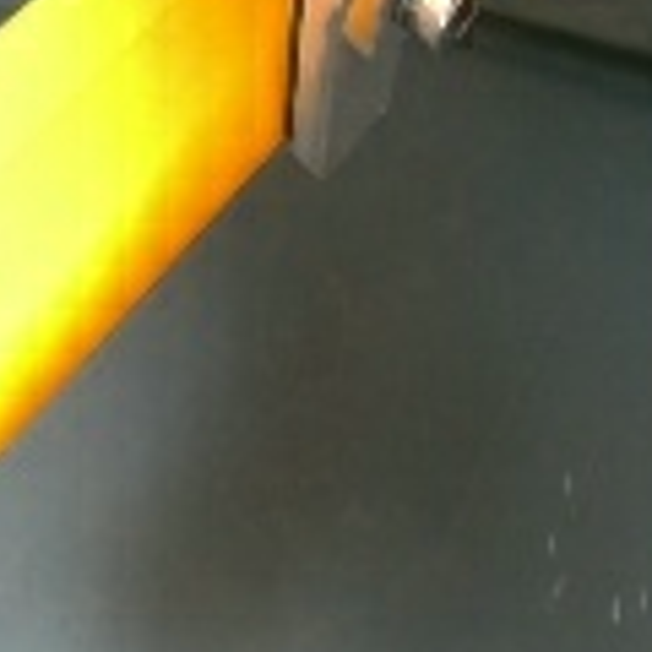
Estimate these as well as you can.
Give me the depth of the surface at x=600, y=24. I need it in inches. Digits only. 10.9
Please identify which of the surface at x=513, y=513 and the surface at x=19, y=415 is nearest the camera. surface at x=19, y=415
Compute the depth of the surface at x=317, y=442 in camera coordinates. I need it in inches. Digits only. 9.1
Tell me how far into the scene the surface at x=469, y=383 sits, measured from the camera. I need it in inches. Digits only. 9.5
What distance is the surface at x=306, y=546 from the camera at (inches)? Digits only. 8.7
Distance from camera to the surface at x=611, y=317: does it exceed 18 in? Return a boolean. False
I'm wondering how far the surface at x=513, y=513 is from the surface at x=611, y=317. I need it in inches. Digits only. 2.1
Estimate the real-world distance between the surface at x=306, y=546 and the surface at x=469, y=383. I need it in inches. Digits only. 2.2
